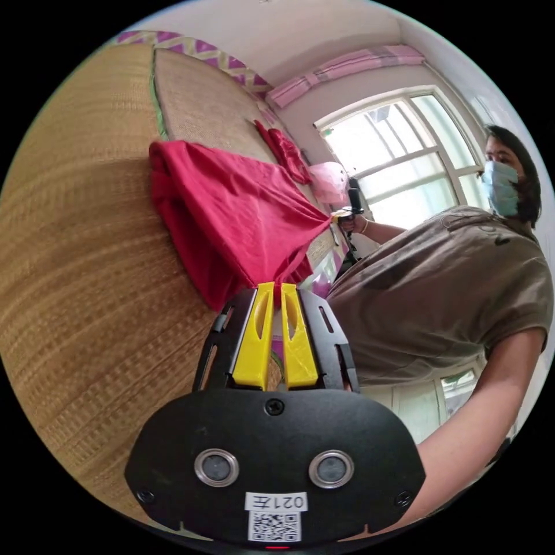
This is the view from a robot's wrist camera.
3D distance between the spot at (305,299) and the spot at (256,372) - 0.054 m.
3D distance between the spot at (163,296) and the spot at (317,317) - 0.158 m.
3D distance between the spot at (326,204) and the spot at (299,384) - 1.229 m.
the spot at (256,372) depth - 0.064 m.
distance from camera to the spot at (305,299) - 0.103 m.
